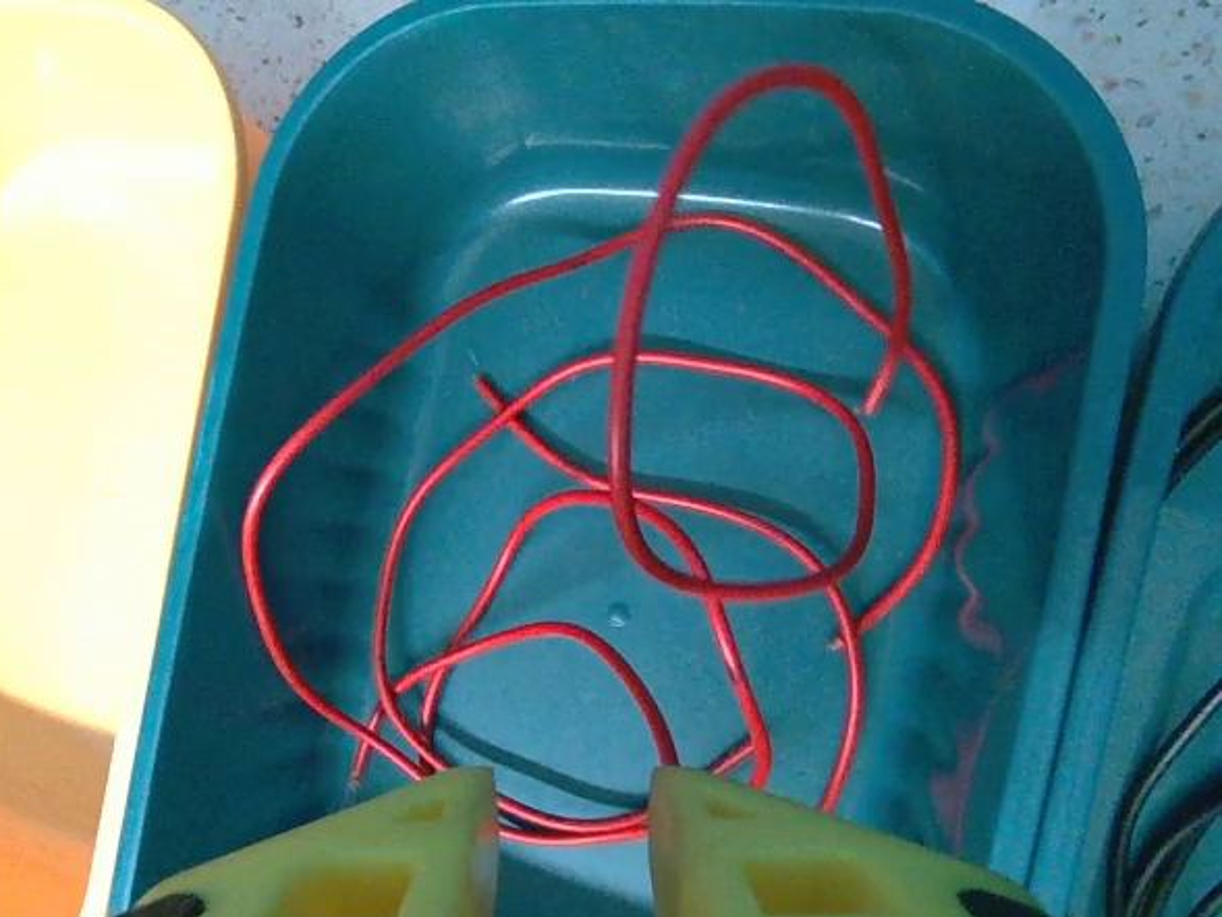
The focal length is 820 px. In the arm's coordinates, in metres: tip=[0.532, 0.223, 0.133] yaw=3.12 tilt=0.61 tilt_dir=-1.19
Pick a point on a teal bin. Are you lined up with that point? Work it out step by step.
Teal bin: at (482, 140)
Going straight down, the gripper lands at: (692, 689)
Offset right in the picture ≈ -0.042 m
Offset up in the picture ≈ 0.130 m
Picture right, in the arm's axes = (cos(yaw), sin(yaw)) = (cos(3.12), sin(3.12)) = (-1.000, 0.022)
Picture up, in the arm's axes = (-sin(yaw), cos(yaw)) = (-0.022, -1.000)
Move = offset right × picture right + offset up × picture up = -0.042 × (-1.000, 0.022) + 0.130 × (-0.022, -1.000) = (0.039, -0.131) m
New position = tip + move = (0.532, 0.223) + (0.039, -0.131) = (0.571, 0.092) m
Length of the move = √(0.039² + (-0.131)²) = 0.137 m
Lined up (within 0.02 m)? 0.137 ≥ 0.02, so no
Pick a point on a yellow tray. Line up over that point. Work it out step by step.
Yellow tray: at (71, 146)
Going straight down, the gripper lands at: (692, 689)
Offset right in the picture ≈ -0.185 m
Offset up in the picture ≈ 0.163 m
Picture right, in the arm's axes = (cos(yaw), sin(yaw)) = (cos(3.12), sin(3.12)) = (-1.000, 0.022)
Picture up, in the arm's axes = (-sin(yaw), cos(yaw)) = (-0.022, -1.000)
Move = offset right × picture right + offset up × picture up = -0.185 × (-1.000, 0.022) + 0.163 × (-0.022, -1.000) = (0.181, -0.167) m
New position = tip + move = (0.532, 0.223) + (0.181, -0.167) = (0.713, 0.056) m
Length of the move = √(0.181² + (-0.167)²) = 0.246 m
Lined up before moving (within 0.02 m)? 0.246 ≥ 0.02, so no
